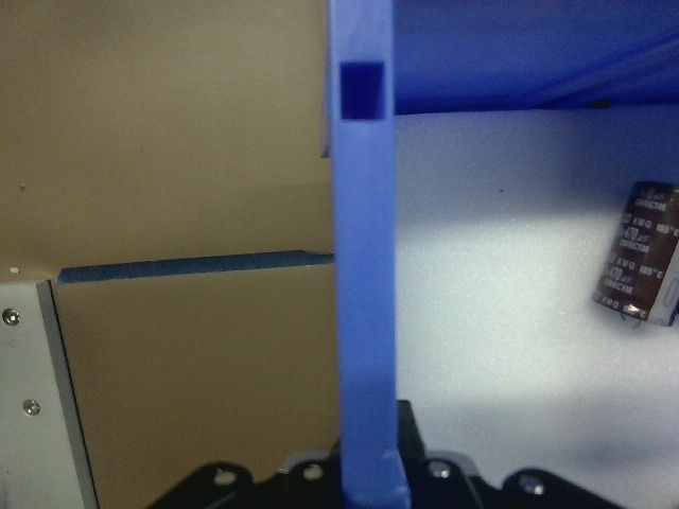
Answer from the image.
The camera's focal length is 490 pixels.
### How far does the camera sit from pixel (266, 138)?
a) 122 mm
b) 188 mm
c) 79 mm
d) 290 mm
d) 290 mm

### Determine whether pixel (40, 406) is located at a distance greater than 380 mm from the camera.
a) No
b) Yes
a) No

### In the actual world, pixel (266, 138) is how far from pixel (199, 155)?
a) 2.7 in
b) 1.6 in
b) 1.6 in

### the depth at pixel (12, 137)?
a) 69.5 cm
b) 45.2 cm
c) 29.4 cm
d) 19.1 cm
c) 29.4 cm

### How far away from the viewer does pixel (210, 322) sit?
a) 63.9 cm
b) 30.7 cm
b) 30.7 cm

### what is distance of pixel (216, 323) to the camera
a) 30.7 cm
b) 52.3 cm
a) 30.7 cm

